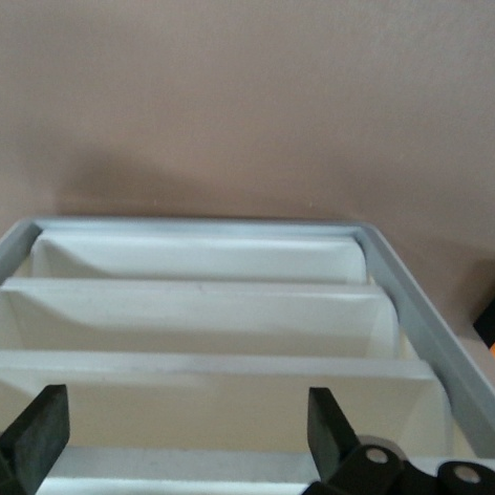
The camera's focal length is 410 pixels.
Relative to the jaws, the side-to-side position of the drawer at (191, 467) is 0.1 inches to the right.
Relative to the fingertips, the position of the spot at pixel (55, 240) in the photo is higher.
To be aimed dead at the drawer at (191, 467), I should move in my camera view down.
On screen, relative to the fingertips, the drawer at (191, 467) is lower.
